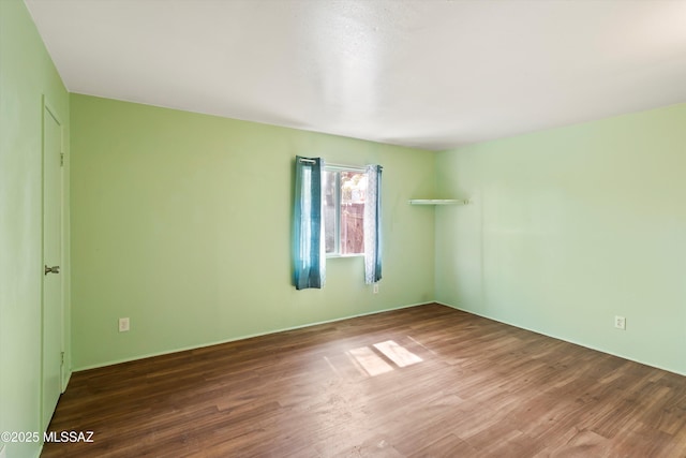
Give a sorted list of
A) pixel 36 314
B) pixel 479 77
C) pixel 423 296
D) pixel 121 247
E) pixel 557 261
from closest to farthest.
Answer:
pixel 36 314 → pixel 479 77 → pixel 121 247 → pixel 557 261 → pixel 423 296

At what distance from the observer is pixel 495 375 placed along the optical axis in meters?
2.77

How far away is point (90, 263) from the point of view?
2.81 metres

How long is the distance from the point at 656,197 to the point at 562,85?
4.91 ft

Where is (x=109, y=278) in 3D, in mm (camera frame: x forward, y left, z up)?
(2885, 2060, -436)

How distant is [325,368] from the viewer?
2.90 m

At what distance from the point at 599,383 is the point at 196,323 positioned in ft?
11.9

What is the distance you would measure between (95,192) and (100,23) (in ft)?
5.12

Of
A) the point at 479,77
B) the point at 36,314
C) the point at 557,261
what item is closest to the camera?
the point at 36,314

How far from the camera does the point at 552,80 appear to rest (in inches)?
95.3

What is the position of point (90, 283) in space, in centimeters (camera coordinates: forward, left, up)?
(281, 217, -47)

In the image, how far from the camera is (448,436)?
2002 millimetres

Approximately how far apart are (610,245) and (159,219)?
4.40 m

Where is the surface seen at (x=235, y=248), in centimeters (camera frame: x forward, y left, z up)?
(347, 115, -21)

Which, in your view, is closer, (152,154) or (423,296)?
(152,154)

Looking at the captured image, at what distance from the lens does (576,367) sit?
295cm

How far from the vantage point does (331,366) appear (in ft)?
9.64

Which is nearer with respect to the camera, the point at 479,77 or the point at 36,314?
the point at 36,314

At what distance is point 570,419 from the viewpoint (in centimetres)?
217

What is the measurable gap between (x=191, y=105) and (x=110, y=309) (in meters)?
1.97

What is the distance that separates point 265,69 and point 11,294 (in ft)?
6.13

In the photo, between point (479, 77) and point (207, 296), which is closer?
point (479, 77)

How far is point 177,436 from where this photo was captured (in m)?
1.98
